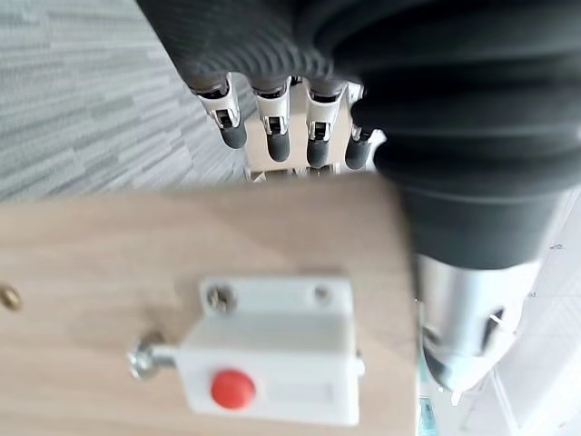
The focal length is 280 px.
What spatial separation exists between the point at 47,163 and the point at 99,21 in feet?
1.68

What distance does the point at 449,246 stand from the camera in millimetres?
66

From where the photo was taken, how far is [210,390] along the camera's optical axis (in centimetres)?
7.6

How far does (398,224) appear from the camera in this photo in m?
0.07

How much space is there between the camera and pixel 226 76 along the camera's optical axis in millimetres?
124

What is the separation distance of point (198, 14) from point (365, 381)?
4.24 inches

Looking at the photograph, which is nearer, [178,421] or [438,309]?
[438,309]

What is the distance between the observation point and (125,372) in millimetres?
103

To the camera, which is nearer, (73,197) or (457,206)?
(457,206)

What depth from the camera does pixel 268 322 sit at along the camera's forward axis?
8.1 cm

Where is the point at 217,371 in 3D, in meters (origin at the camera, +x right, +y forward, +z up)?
(-0.021, 0.075, -0.037)

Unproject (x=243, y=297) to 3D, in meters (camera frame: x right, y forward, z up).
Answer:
(-0.016, 0.087, -0.020)

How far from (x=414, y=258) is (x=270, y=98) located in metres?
0.11

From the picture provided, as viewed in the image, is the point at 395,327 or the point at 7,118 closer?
the point at 395,327

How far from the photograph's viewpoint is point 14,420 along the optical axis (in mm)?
125

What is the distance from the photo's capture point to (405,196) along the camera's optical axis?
0.07 meters

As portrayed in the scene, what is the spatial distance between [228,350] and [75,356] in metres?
0.08
